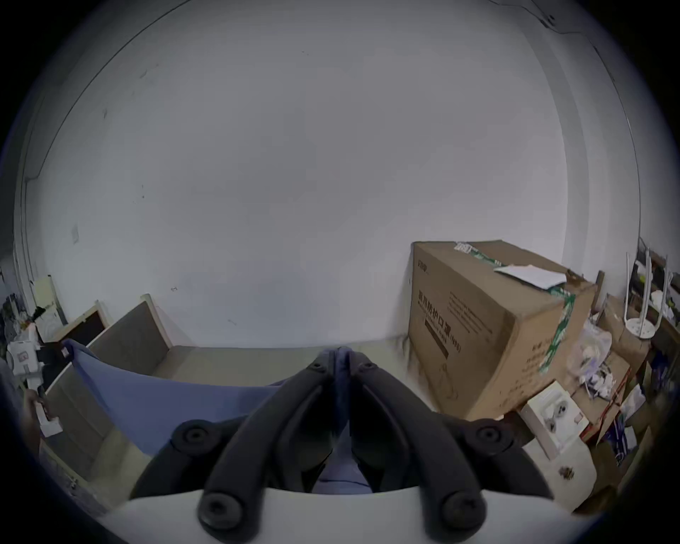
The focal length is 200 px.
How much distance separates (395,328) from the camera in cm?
99.8

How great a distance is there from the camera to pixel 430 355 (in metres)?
0.71

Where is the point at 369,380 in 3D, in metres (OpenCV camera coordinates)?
(0.013, 0.046, 0.077)

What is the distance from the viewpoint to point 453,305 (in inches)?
21.35

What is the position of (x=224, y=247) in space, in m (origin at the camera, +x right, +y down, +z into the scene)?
(-0.527, -0.112, 0.814)

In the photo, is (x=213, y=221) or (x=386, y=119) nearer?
(x=386, y=119)

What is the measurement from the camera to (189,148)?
63.8cm

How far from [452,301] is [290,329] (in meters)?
0.75

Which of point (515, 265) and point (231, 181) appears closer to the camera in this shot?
point (515, 265)

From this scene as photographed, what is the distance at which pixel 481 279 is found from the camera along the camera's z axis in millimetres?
455

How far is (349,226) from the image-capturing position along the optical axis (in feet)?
2.67

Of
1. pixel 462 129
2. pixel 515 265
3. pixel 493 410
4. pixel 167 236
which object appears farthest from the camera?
pixel 167 236

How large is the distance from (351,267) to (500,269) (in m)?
0.59

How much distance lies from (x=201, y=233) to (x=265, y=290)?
1.360 feet

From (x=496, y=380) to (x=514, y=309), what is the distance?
200 mm

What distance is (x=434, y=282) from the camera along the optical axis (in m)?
0.67

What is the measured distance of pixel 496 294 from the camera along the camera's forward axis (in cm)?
37.5

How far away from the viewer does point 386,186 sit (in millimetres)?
761

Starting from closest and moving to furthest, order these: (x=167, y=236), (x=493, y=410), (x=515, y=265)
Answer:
(x=493, y=410), (x=515, y=265), (x=167, y=236)

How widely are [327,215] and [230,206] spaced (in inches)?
16.85

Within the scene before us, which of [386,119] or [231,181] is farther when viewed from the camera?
[231,181]

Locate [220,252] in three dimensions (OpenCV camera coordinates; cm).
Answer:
(-55.1, -9.1, 82.1)

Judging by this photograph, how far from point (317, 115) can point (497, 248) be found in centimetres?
95.8
